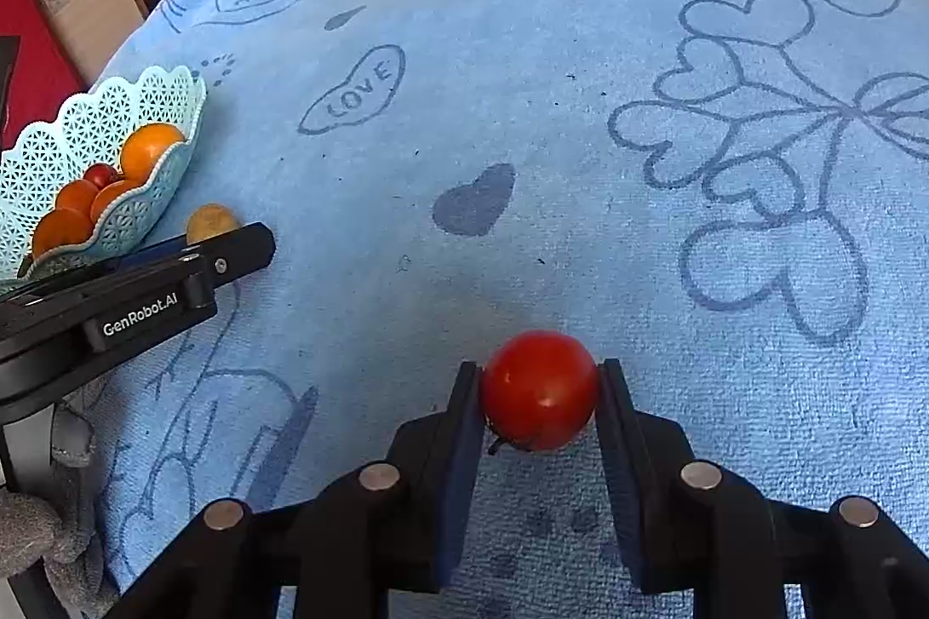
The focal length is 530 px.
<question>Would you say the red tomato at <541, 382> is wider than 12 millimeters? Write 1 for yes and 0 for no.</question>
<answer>1</answer>
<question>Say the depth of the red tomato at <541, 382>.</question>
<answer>Somewhere near 4.2 inches.</answer>
